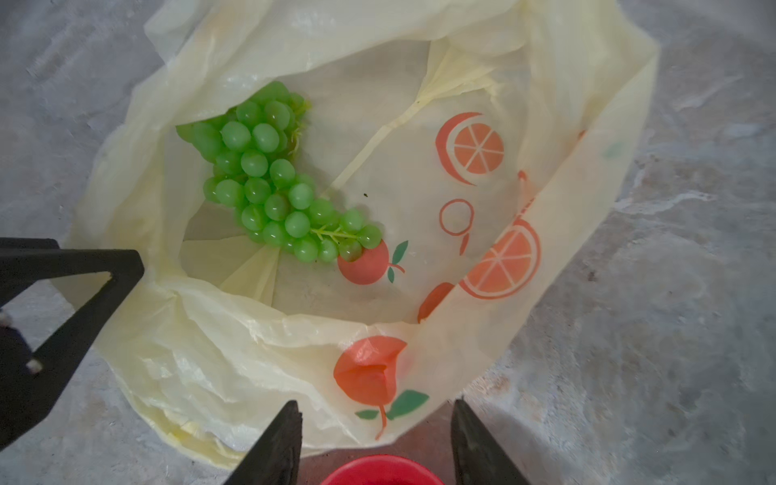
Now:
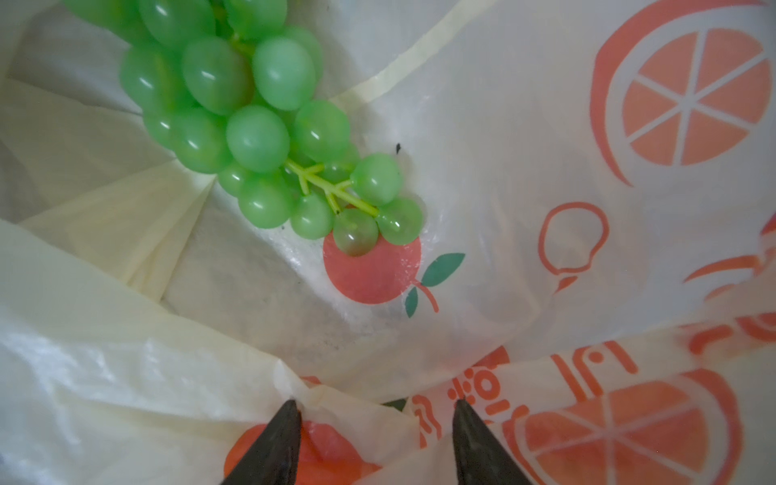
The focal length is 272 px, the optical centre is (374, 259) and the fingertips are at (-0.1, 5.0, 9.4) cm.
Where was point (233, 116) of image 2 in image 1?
[286, 219]
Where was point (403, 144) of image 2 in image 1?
[360, 201]
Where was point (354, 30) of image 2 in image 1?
[324, 161]
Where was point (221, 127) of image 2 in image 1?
[282, 225]
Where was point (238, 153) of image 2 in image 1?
[291, 232]
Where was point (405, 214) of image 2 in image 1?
[370, 232]
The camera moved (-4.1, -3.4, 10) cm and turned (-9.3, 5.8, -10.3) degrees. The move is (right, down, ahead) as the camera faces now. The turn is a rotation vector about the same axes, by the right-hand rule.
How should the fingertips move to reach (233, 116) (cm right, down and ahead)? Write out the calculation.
Same point in image 1: (286, 219)
Lens distortion: small, but non-square pixels can throw off triangulation
Depth by eye ≈ 9.0 cm
Right of the camera ≈ -4.6 cm
Down from the camera ≈ -4.5 cm
From the fingertips = (right, down, depth) - fingertips = (-4.6, -4.5, 9.0) - (-0.1, 5.0, 9.4) = (-4.5, -9.5, -0.4) cm
Between the fingers? no
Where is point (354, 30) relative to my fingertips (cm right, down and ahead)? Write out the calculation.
Same point in image 1: (324, 161)
Lens distortion: small
Corrected for the turn = (324, 161) rotated by (9.3, -5.8, 10.3) degrees = (314, 94)
Shift in y = 94 - 30 = 64 px
Pixels from centre = 94 - 259 = -165 px
Depth = (focal length * move down - pixels from centre * move ahead) / shift = (272 * (-3.4) - (-165) * 10) / 64 = (-924.8 - (-1650)) / 64 = 725.2 / 64 = 11.3 cm
Right of the camera ≈ -0.8 cm
Down from the camera ≈ -8.9 cm
From the fingertips = (right, down, depth) - fingertips = (-0.8, -8.9, 11.3) - (-0.1, 5.0, 9.4) = (-0.7, -13.9, 1.9) cm
Between the fingers? no
